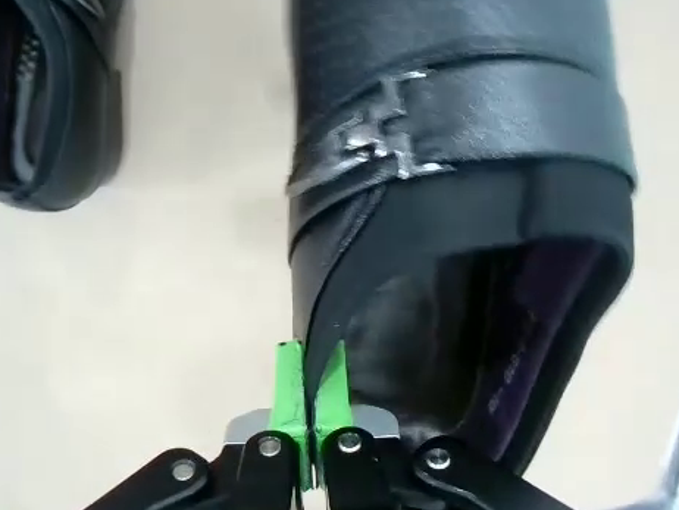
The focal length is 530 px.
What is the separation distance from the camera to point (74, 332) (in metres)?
0.34

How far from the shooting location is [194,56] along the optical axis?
0.29m

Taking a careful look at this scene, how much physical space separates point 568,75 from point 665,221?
11.90 inches

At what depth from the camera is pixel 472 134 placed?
89 millimetres

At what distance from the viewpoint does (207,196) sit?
0.32 metres

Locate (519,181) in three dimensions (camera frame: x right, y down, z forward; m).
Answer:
(0.032, -0.013, 0.090)

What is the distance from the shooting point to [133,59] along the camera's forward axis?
0.29m

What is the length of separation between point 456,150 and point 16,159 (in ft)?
0.83

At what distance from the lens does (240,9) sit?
0.942ft

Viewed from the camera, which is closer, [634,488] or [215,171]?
[215,171]

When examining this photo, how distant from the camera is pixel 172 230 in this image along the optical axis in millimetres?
323

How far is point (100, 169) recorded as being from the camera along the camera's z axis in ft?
0.90

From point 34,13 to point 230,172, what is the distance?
0.490 ft

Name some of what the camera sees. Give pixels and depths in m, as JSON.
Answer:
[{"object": "buckled shoe", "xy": [459, 157], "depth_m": 0.089}]

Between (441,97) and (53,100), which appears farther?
(53,100)

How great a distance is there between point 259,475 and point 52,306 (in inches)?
12.05

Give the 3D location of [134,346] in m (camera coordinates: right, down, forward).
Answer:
(-0.141, 0.063, 0.346)
